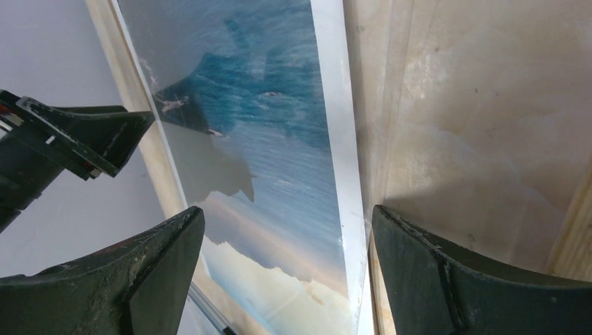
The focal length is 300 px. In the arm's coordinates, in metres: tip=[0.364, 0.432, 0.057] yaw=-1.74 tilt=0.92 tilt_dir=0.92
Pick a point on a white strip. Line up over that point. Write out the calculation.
White strip: pixel (356, 283)
Going straight down, the gripper lands at: (330, 190)
Error right in the image ~ 0.022 m
Error up in the image ~ -0.056 m
Image right, in the arm's axes = (cos(yaw), sin(yaw)) = (cos(-1.74), sin(-1.74)) = (-0.168, -0.986)
Image up, in the arm's axes = (-sin(yaw), cos(yaw)) = (0.986, -0.168)
Move = error right * image right + error up * image up = 0.022 * (-0.168, -0.986) + (-0.056) * (0.986, -0.168) = (-0.059, -0.012) m
Goal = tip + move = (0.364, 0.432) + (-0.059, -0.012) = (0.305, 0.420) m
Distance to move = sqrt((-0.059)**2 + (-0.012)**2) = 0.060 m
Lined up already (within 0.02 m)? 0.060 >= 0.02, so no
